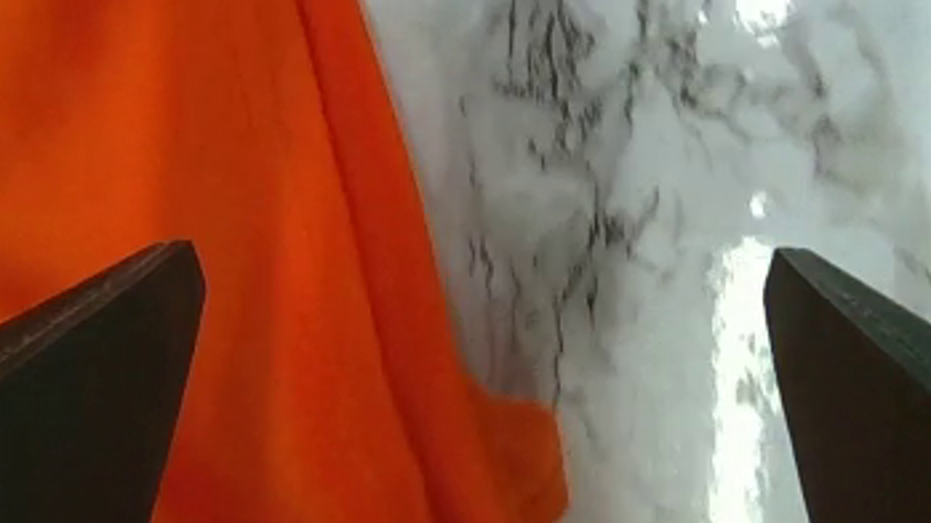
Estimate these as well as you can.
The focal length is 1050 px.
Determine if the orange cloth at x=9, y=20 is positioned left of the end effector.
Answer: yes
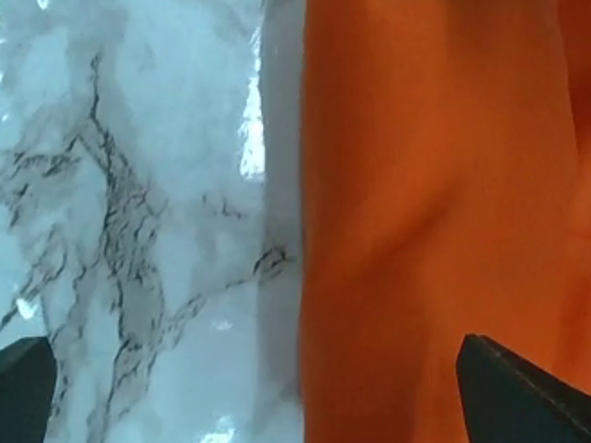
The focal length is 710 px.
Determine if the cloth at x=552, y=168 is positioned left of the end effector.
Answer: no
